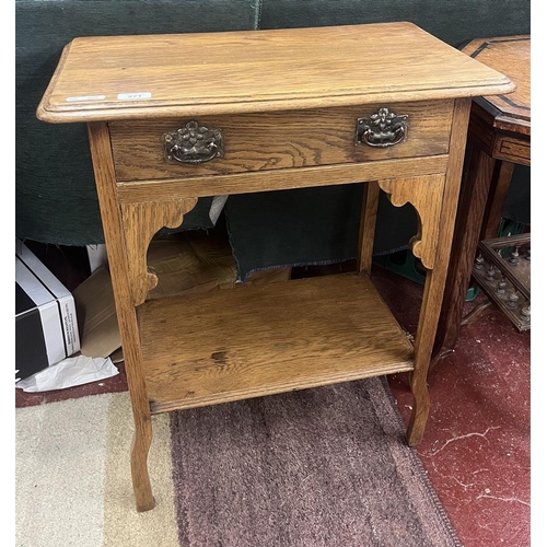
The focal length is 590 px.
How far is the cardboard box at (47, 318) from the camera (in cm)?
147.6
